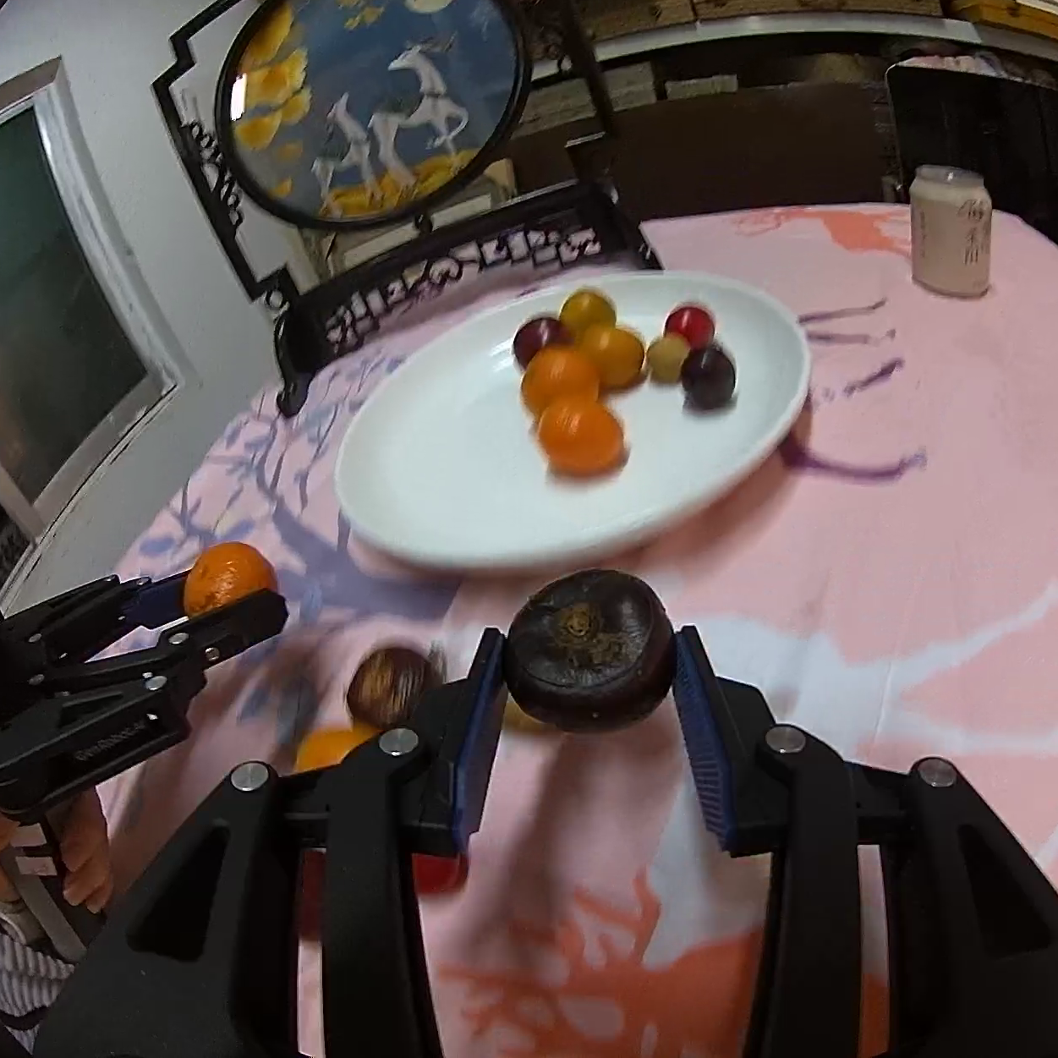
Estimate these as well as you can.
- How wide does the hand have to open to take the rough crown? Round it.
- 0.04m
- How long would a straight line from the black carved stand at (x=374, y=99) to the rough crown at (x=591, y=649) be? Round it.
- My estimate is 0.50m.
